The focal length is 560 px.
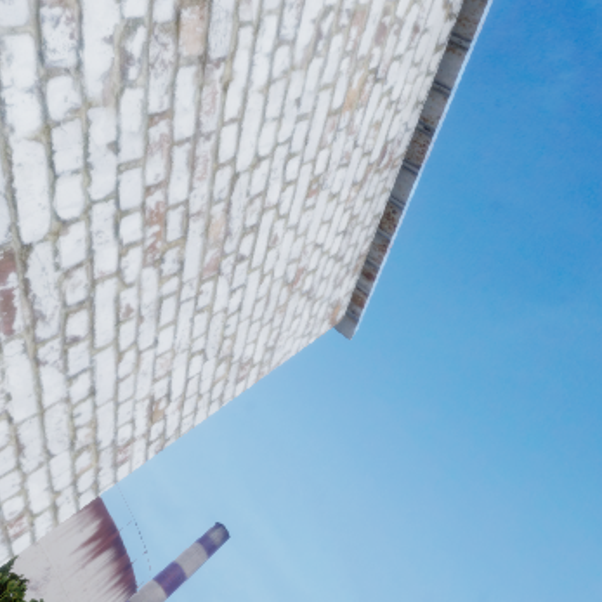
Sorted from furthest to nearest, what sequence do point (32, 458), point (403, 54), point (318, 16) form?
point (403, 54) > point (32, 458) > point (318, 16)

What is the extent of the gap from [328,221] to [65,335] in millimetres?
3705

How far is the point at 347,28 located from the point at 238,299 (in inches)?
126

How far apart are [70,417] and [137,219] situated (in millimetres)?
2210

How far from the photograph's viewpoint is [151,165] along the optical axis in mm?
4326

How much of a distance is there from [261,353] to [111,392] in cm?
273

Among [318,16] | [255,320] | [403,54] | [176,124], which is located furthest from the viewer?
[255,320]

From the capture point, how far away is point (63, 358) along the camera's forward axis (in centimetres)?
491

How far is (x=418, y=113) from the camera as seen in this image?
7.44 m

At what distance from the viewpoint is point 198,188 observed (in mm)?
4903

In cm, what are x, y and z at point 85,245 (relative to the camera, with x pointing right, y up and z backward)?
(-164, 43, -431)

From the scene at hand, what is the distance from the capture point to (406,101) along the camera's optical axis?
22.8ft

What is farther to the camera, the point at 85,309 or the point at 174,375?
the point at 174,375

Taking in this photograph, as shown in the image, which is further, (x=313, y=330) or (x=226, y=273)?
(x=313, y=330)

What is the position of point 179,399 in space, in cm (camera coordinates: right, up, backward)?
(-151, -122, -706)

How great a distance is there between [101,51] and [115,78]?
0.21 meters

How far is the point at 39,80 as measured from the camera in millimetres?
3260

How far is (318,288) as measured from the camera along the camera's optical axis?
8392mm

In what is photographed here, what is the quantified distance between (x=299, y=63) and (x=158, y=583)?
8610 cm

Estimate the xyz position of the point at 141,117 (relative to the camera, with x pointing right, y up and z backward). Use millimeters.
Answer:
(-1133, 1318, -3970)

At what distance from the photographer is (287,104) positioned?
16.9ft

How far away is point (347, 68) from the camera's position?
5533 millimetres

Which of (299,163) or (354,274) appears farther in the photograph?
(354,274)
